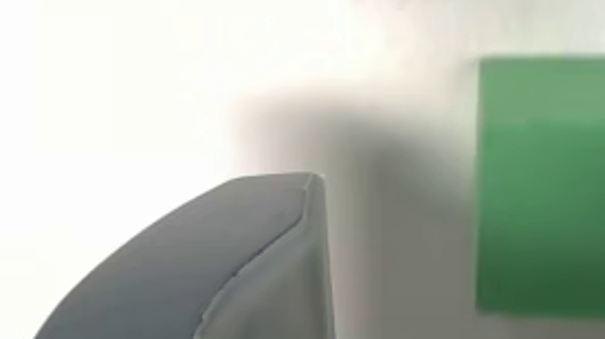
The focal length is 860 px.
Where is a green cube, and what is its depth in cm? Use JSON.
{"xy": [588, 190], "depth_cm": 15.3}
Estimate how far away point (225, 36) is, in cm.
19.1
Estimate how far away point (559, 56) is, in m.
0.181
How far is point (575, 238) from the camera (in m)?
0.157
